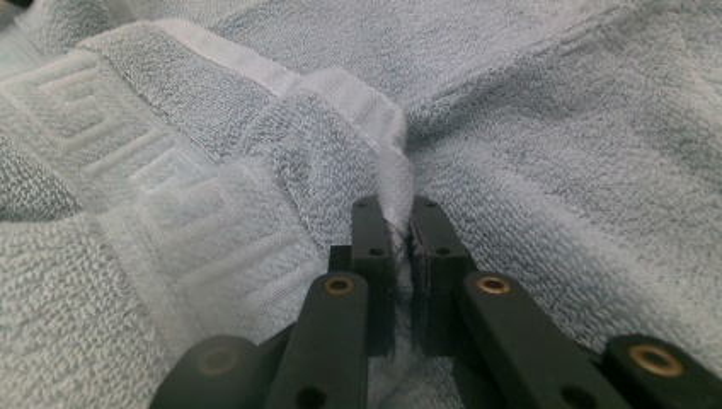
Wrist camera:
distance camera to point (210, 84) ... 6.8 in
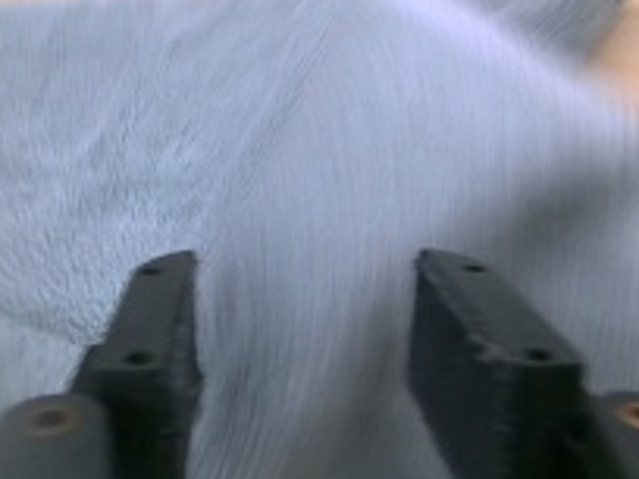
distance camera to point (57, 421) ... 2.7 in
